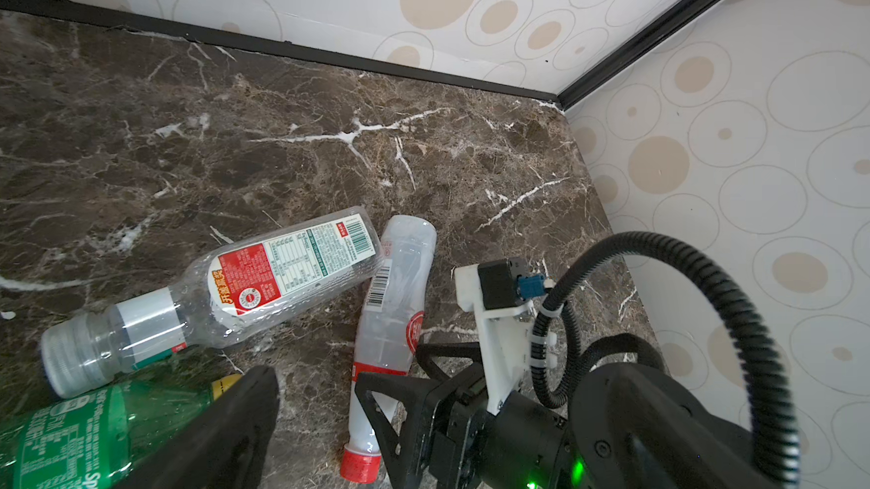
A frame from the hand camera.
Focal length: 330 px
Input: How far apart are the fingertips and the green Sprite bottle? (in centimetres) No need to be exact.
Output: 20 cm
